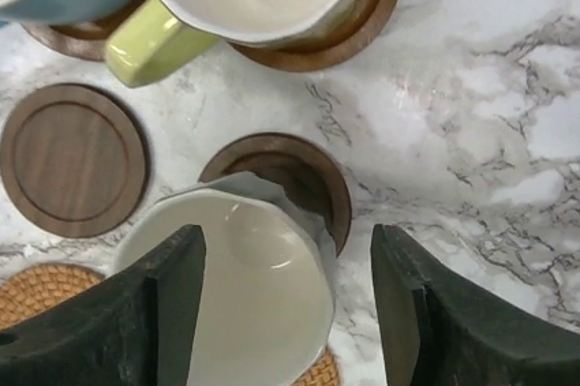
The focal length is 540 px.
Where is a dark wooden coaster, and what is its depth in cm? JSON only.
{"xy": [74, 158], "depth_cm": 30.7}
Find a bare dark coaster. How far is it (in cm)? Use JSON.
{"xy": [290, 161], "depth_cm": 29.8}
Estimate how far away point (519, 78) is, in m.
0.290
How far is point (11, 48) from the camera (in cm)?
30.7
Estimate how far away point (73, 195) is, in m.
0.310
